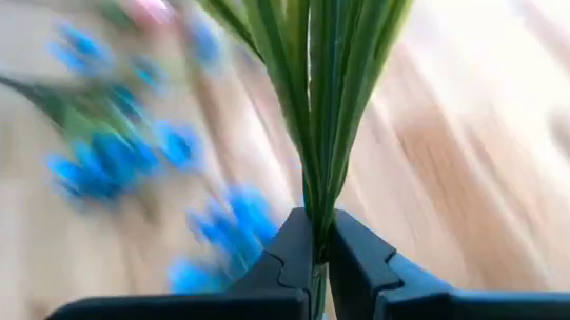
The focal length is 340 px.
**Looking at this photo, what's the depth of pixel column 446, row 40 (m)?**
0.279

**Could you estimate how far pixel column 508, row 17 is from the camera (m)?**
0.275

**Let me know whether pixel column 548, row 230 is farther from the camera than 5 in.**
Yep

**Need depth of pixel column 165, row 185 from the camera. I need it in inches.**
11.1

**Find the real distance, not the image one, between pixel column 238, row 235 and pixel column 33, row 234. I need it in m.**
0.187

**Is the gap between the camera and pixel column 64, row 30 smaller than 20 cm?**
Nope

